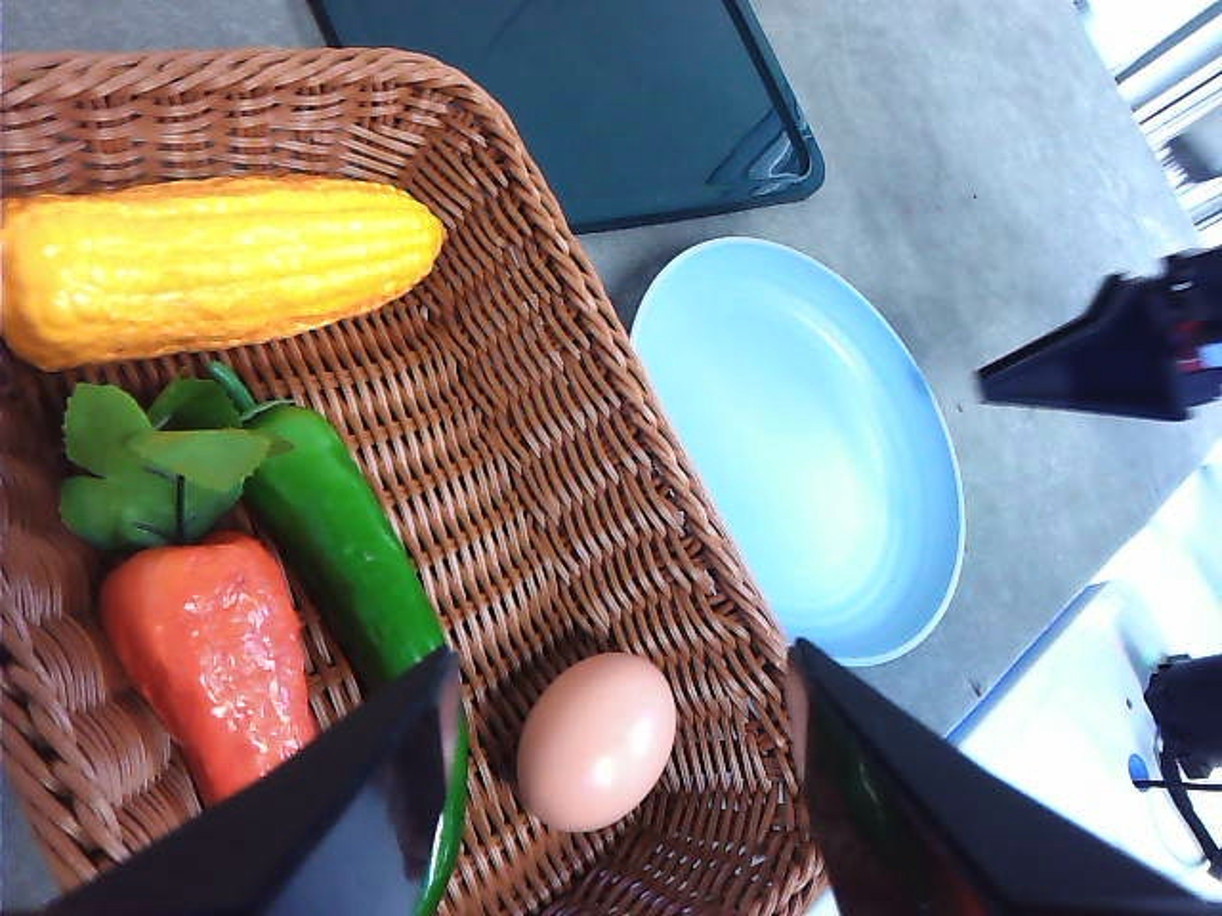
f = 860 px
Q1. Is the egg's width under 13 cm? True or false?
A1. true

Q2. From where the camera stands, is the basket or the green pepper closer?
A2. the green pepper

Q3. Is it the carrot or the egg that's closer to the camera?
A3. the carrot

Q4. Give the depth of the corn cob relative to the camera. A rough figure will do.
A4. 23 cm

